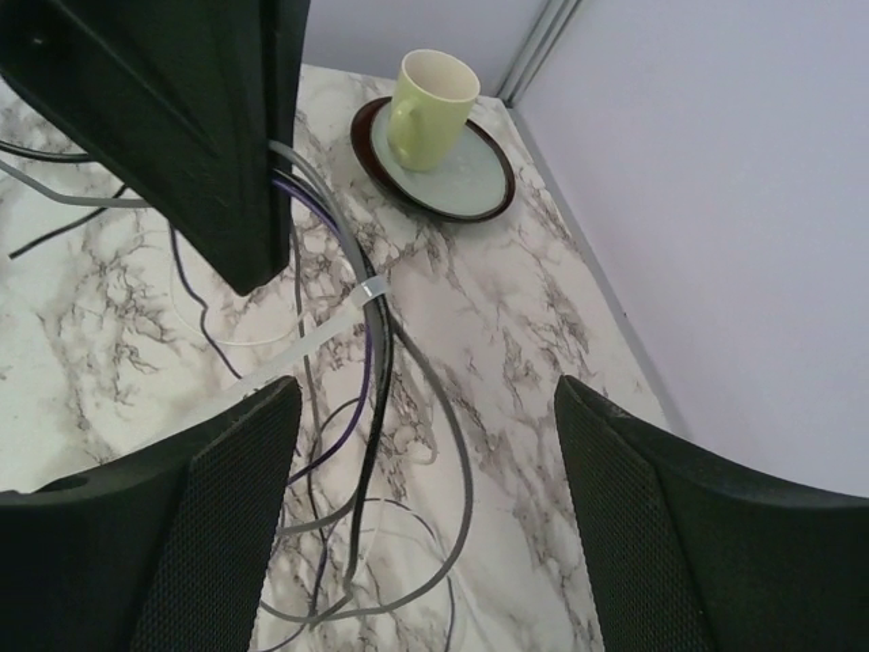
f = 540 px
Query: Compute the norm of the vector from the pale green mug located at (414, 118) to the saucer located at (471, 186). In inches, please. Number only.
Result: 4.9
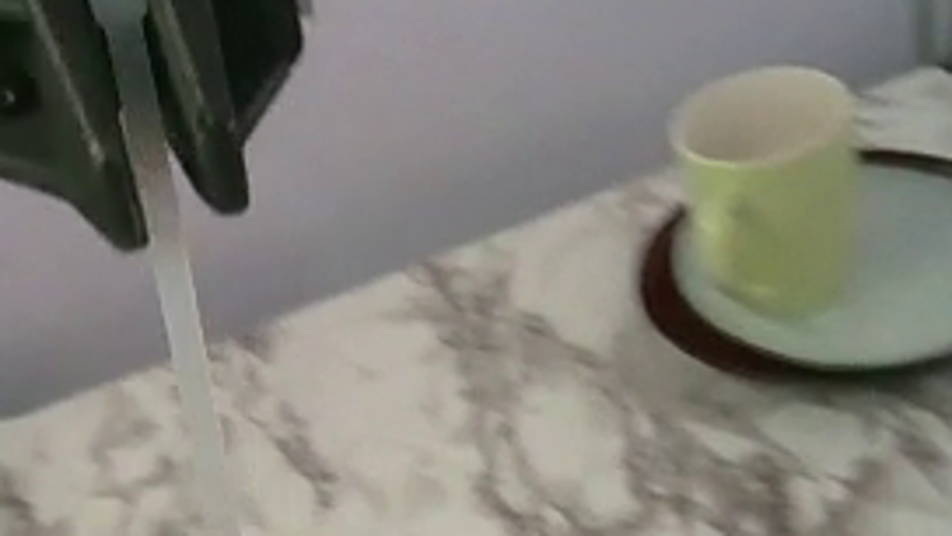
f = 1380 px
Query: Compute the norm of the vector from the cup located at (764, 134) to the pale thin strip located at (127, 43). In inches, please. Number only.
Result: 22.9
